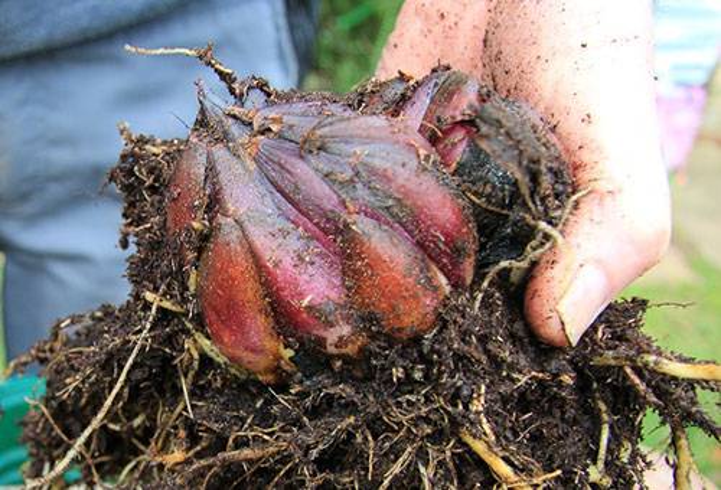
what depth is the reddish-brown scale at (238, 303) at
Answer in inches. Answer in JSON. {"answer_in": 11.3}
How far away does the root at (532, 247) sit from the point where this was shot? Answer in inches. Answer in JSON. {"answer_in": 11.5}
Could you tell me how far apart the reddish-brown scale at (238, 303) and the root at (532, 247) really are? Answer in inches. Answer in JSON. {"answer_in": 2.7}
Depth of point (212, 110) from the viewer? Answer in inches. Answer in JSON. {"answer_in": 11.8}
